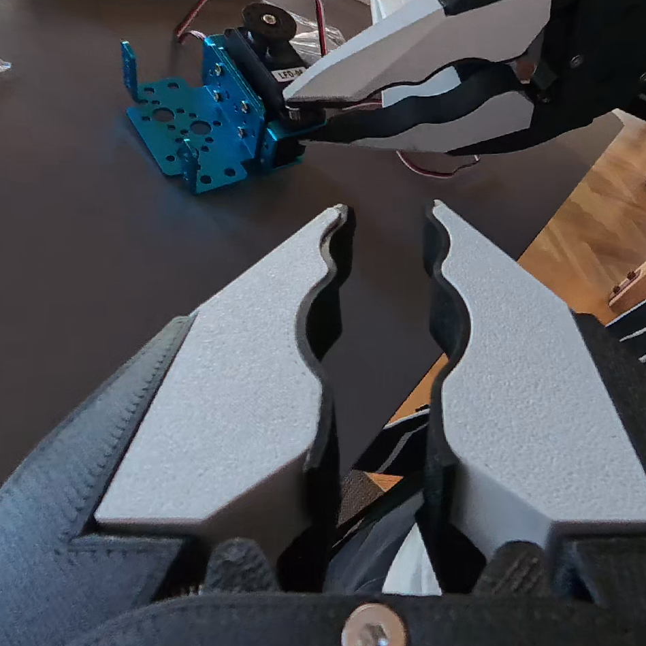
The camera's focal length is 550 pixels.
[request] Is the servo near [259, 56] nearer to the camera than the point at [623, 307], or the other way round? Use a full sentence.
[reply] Of the point at [623, 307] and the servo near [259, 56], the camera is closer to the servo near [259, 56].
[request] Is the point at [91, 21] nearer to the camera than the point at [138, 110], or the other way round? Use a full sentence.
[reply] Of the point at [138, 110] and the point at [91, 21], the camera is closer to the point at [138, 110].
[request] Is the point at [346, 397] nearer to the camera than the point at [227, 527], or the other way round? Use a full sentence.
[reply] Of the point at [227, 527] and the point at [346, 397], the camera is closer to the point at [227, 527].
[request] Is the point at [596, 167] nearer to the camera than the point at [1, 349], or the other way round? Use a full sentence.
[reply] Of the point at [1, 349] and the point at [596, 167], the camera is closer to the point at [1, 349].
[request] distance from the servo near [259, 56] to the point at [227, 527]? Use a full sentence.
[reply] Measured point to point, the servo near [259, 56] and the point at [227, 527] are 18.1 centimetres apart.
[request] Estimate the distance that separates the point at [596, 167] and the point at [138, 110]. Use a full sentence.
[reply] In the real scene, the point at [596, 167] and the point at [138, 110] are separated by 437.4 centimetres, point to point.
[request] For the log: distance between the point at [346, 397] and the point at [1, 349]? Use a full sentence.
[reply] A straight line from the point at [346, 397] to the point at [1, 349] would be 9.4 centimetres long.
